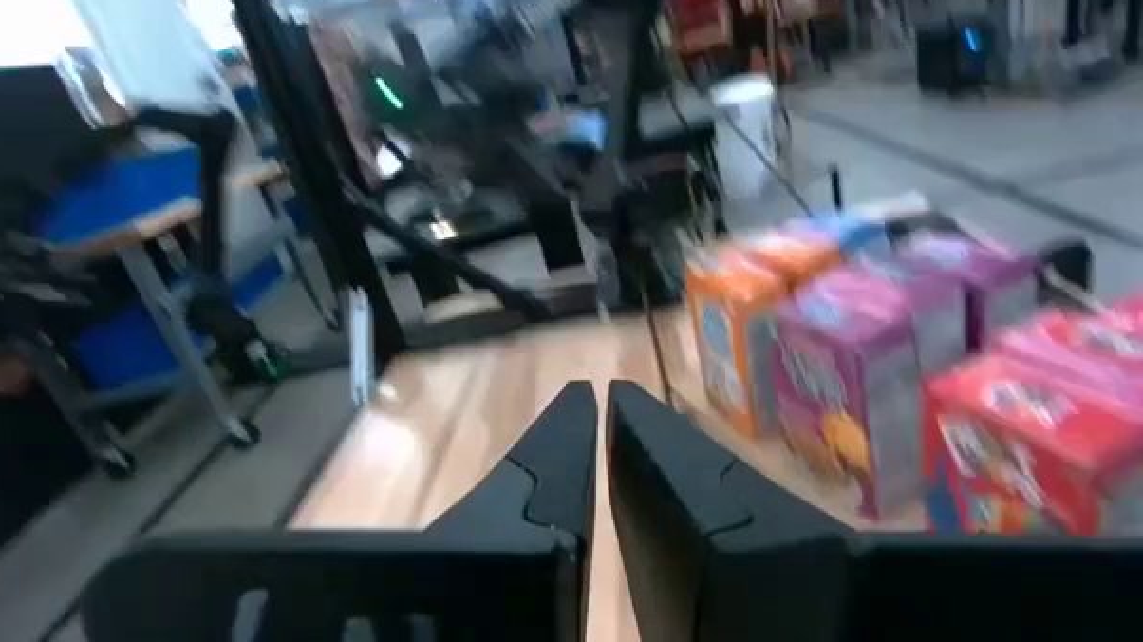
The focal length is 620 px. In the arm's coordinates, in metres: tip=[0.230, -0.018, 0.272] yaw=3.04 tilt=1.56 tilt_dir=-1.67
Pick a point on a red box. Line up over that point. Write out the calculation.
Red box: at (1031, 439)
Spot straight below the gripper: below the image
Error right in the image ≈ 0.156 m
Error up in the image ≈ 0.104 m
Image right, in the arm's axes = (cos(yaw), sin(yaw)) = (cos(3.04), sin(3.04)) = (-0.995, 0.101)
Image up, in the arm's axes = (-sin(yaw), cos(yaw)) = (-0.101, -0.995)
Move = error right * image right + error up * image up = 0.156 * (-0.995, 0.101) + 0.104 * (-0.101, -0.995) = (-0.166, -0.088) m
Target = tip + move = (0.230, -0.018) + (-0.166, -0.088) = (0.064, -0.106) m
Length of the move = sqrt((-0.166)^2 + (-0.088)^2) = 0.188 m
Lined up already (within 0.02 m)? 0.188 >= 0.02, so no
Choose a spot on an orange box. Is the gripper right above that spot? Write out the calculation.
Orange box: at (735, 289)
Spot straight below the gripper: below the image
Error right in the image ≈ 0.097 m
Error up in the image ≈ 0.289 m
Image right, in the arm's axes = (cos(yaw), sin(yaw)) = (cos(3.04), sin(3.04)) = (-0.995, 0.101)
Image up, in the arm's axes = (-sin(yaw), cos(yaw)) = (-0.101, -0.995)
Move = error right * image right + error up * image up = 0.097 * (-0.995, 0.101) + 0.289 * (-0.101, -0.995) = (-0.126, -0.278) m
Target = tip + move = (0.230, -0.018) + (-0.126, -0.278) = (0.104, -0.296) m
Length of the move = sqrt((-0.126)^2 + (-0.278)^2) = 0.305 m
Lined up (within 0.02 m)? 0.305 >= 0.02, so no
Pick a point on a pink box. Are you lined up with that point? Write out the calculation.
Pink box: at (853, 321)
Spot straight below the gripper: below the image
Error right in the image ≈ 0.138 m
Error up in the image ≈ 0.208 m
Image right, in the arm's axes = (cos(yaw), sin(yaw)) = (cos(3.04), sin(3.04)) = (-0.995, 0.101)
Image up, in the arm's axes = (-sin(yaw), cos(yaw)) = (-0.101, -0.995)
Move = error right * image right + error up * image up = 0.138 * (-0.995, 0.101) + 0.208 * (-0.101, -0.995) = (-0.158, -0.193) m
Target = tip + move = (0.230, -0.018) + (-0.158, -0.193) = (0.072, -0.211) m
Length of the move = sqrt((-0.158)^2 + (-0.193)^2) = 0.249 m
Lined up (within 0.02 m)? 0.249 >= 0.02, so no
